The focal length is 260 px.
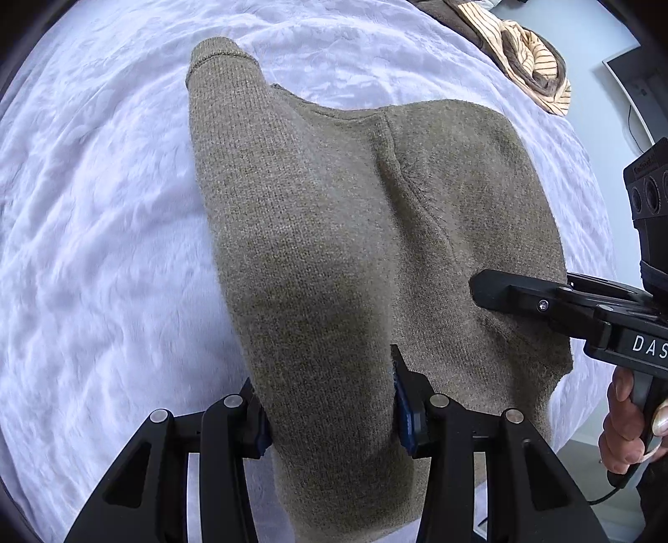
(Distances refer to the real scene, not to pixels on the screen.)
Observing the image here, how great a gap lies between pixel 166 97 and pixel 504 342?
0.397 meters

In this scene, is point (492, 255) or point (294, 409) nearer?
point (294, 409)

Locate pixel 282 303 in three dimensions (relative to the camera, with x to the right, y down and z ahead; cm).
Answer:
(-1.5, 0.5, 7.2)

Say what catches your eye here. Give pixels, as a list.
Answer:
- striped cream-and-brown garment [526, 62]
- white fluffy bedspread [104, 208]
- olive-brown knitted sweater [334, 217]

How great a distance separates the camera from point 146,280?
17.4 centimetres

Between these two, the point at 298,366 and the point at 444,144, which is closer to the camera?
the point at 298,366

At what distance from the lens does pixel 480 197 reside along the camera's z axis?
16.3cm

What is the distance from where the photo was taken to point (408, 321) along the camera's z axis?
148 millimetres

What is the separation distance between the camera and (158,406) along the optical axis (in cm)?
16.2

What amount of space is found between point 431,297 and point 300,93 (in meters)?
0.247

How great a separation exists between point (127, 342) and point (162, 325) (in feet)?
0.141

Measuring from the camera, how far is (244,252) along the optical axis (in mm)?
73

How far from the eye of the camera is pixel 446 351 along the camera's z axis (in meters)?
0.147

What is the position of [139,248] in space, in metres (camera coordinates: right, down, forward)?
(-0.170, -0.032, 0.174)

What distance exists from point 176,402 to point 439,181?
267mm

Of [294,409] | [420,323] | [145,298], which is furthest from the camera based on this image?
[145,298]

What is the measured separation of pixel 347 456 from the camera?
7.2 centimetres

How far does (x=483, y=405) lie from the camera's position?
0.484ft
